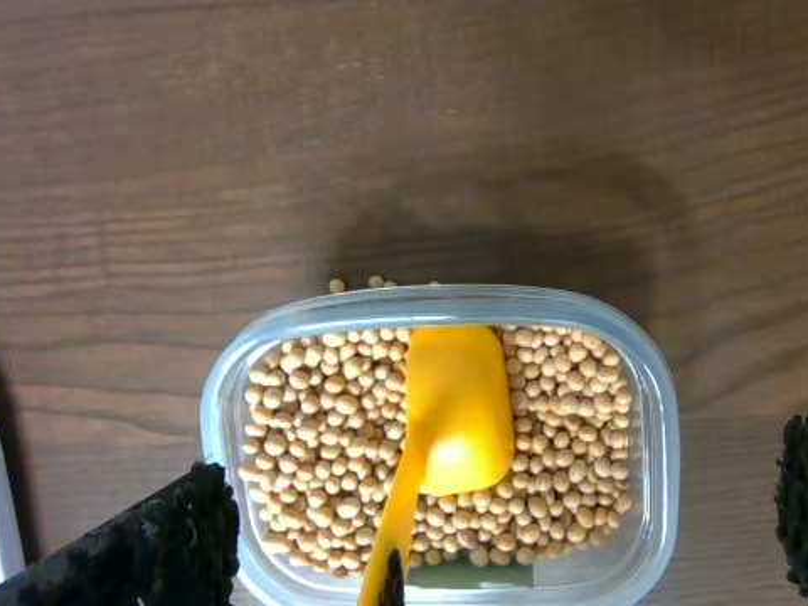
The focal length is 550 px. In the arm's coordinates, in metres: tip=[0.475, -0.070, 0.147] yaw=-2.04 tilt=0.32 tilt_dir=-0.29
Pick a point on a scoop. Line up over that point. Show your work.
Scoop: at (460, 419)
Going straight down, the gripper lands at: (504, 364)
Gap right in the picture ≈ -0.014 m
Gap up in the picture ≈ -0.015 m
Picture right, in the arm's axes = (cos(yaw), sin(yaw)) = (cos(-2.04), sin(-2.04)) = (-0.452, -0.892)
Picture up, in the arm's axes = (-sin(yaw), cos(yaw)) = (0.892, -0.452)
Move = gap right * picture right + gap up * picture up = -0.014 * (-0.452, -0.892) + (-0.015) * (0.892, -0.452) = (-0.007, 0.019) m
Target = tip + move = (0.475, -0.070) + (-0.007, 0.019) = (0.468, -0.051) m
Length of the move = sqrt((-0.007)^2 + 0.019^2) = 0.02025 m
Lined up already (within 0.02 m)? 0.02025 >= 0.02, so no
